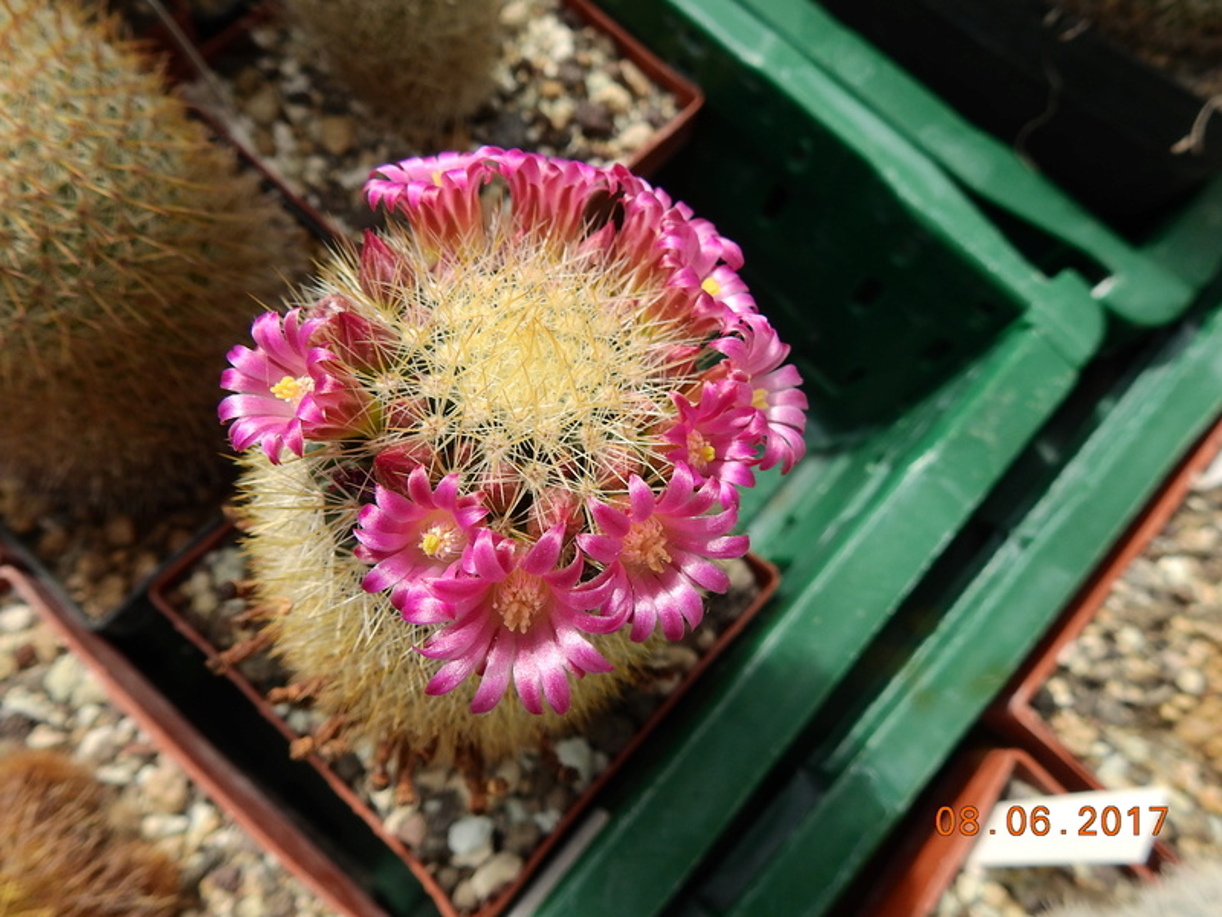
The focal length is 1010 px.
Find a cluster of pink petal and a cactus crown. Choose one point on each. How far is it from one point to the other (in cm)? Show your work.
Cluster of pink petal: at (614, 534), depth ≈ 10.2 cm
Cactus crown: at (518, 424), depth ≈ 11.1 cm
Offset across the image ≈ 1.6 cm
Depth offset = 11.1 − 10.2 = 0.9 cm
Straight-line distance = √(offset across the image² + depth offset²) = √(1.6² + 0.9²) = 1.8 cm
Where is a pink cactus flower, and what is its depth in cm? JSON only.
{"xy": [514, 625], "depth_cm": 10.5}
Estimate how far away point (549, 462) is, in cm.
11.2
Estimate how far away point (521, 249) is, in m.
0.125
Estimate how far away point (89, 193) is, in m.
0.139
